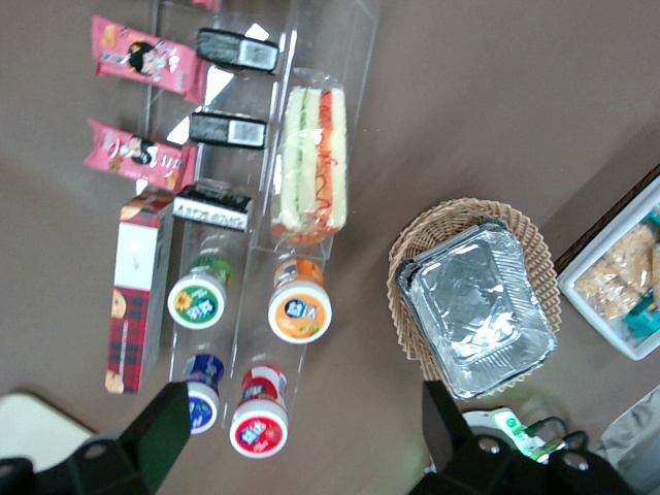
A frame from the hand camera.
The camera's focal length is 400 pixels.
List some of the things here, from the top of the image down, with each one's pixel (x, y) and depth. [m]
- clear plastic organizer: [336, 38]; 0.485 m
- pink snack package: [120, 51]; 0.410 m
- pink snack package: [123, 153]; 0.441 m
- packaged sandwich: [309, 200]; 0.297 m
- black small box: [202, 202]; 0.391 m
- round wicker basket: [443, 221]; 0.555 m
- red plaid cookie box: [146, 221]; 0.422 m
- bagged bread: [630, 257]; 0.570 m
- bagged bread: [601, 285]; 0.585 m

